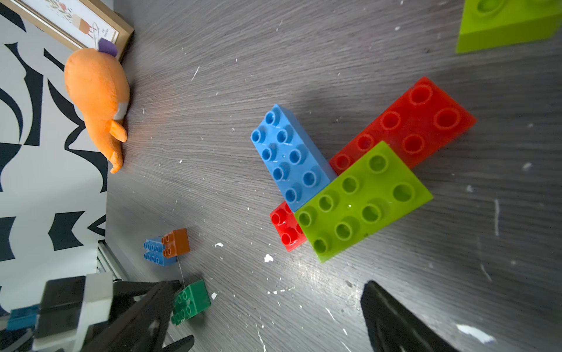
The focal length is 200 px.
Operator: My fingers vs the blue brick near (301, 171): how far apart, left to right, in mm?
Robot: right by 18mm
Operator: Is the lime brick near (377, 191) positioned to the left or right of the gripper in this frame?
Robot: right
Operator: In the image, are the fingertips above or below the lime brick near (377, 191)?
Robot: below
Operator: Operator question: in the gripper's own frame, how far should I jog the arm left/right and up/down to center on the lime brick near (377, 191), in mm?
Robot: right by 50mm, up by 41mm
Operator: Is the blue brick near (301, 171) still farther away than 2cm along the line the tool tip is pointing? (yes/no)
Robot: yes
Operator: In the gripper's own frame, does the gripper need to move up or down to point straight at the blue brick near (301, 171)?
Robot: up
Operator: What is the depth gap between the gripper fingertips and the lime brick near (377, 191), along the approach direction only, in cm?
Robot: roughly 1.8cm
